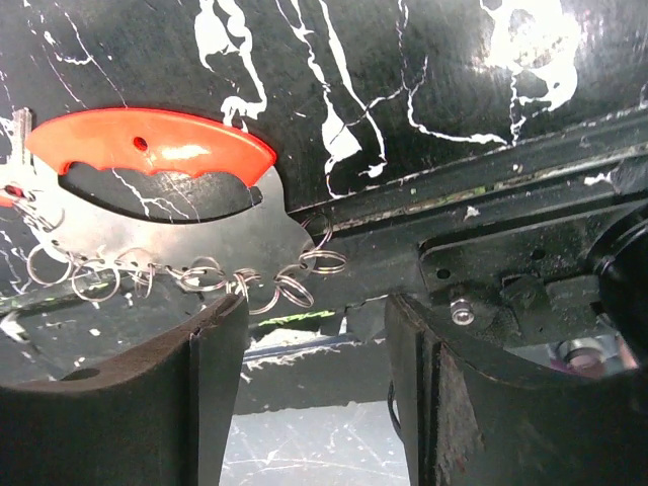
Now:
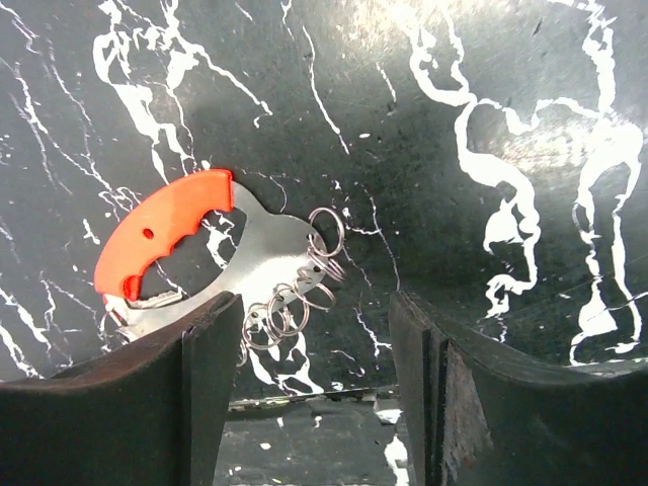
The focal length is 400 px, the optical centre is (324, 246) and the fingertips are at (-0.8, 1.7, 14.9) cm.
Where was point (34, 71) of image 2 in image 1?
out of view
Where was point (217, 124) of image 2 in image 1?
out of view
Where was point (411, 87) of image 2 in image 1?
out of view
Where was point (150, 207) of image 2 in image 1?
out of view
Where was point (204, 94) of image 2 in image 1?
out of view
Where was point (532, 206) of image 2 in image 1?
[232, 0]
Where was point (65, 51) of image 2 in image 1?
out of view
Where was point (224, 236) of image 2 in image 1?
out of view
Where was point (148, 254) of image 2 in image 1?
out of view
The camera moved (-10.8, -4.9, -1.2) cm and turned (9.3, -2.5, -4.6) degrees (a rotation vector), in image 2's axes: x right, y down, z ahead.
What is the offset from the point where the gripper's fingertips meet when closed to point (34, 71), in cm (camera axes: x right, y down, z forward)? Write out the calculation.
In image 1: out of view, so can't triangulate
Depth ≈ 19.7 cm
Right of the camera ≈ -14.5 cm
Down from the camera ≈ -8.8 cm
From the fingertips = (right, down, depth) − fingertips = (-14.5, -8.8, 19.7) − (-0.8, 1.7, 14.9) = (-13.7, -10.5, 4.8) cm
Between the fingers? no
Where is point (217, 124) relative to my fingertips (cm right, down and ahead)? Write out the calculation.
In image 1: out of view, so can't triangulate
Depth ≈ 18.6 cm
Right of the camera = (x − centre x) × depth ÷ focal length = (217 − 324) × 18.6 ÷ 400 = -5.0 cm
Down from the camera = (y − centre y) × depth ÷ focal length = (124 − 246) × 18.6 ÷ 400 = -5.7 cm
From the fingertips = (right, down, depth) − fingertips = (-5.0, -5.7, 18.6) − (-0.8, 1.7, 14.9) = (-4.2, -7.4, 3.7) cm
Between the fingers? no
